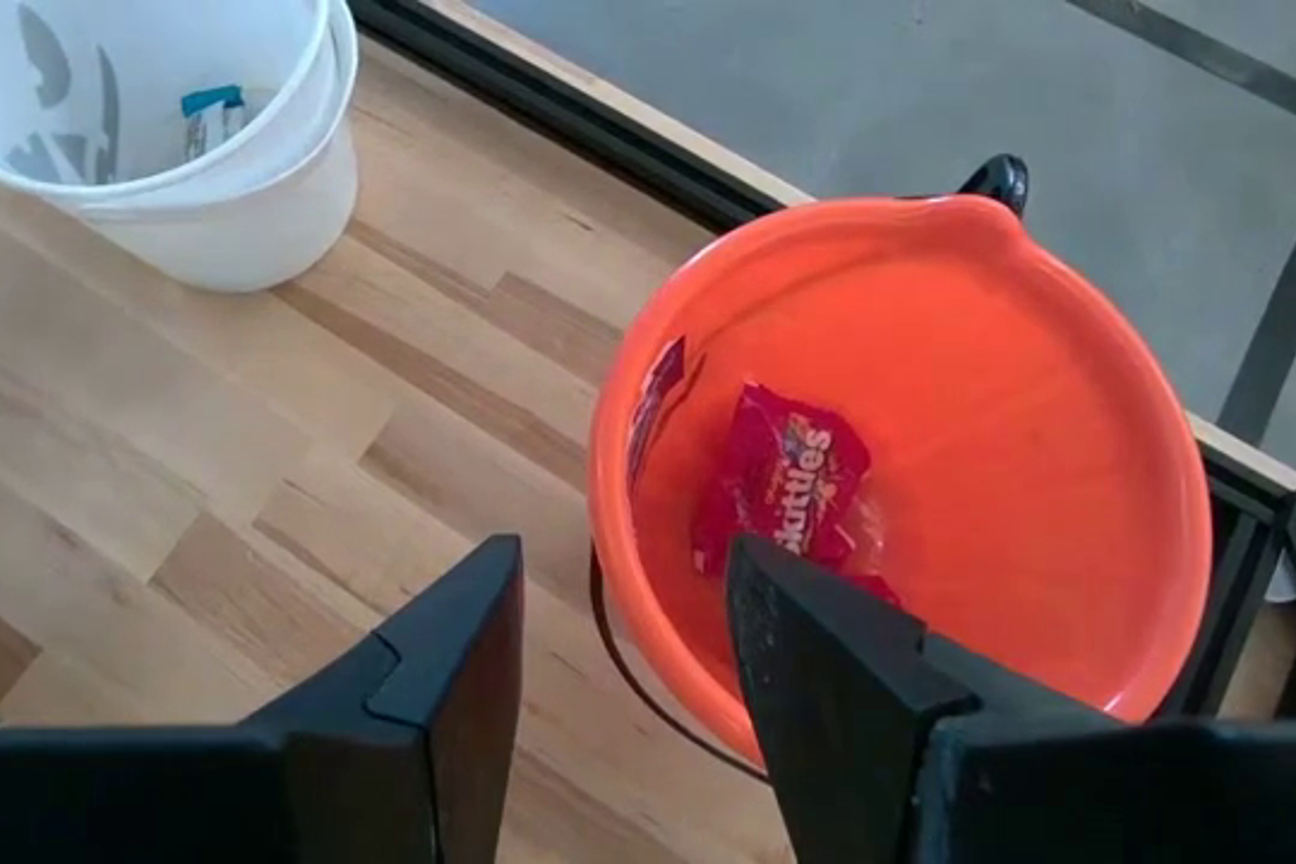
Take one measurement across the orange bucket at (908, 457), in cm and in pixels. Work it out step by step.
Real span ≈ 17.0 cm
Edge pixels: (588, 508), (1191, 436)
Span in pixels = √((1191 - 588)² + (508 - 436)²) = 607 px
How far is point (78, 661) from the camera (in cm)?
32.0
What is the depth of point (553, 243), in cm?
37.3
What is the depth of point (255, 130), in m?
0.256
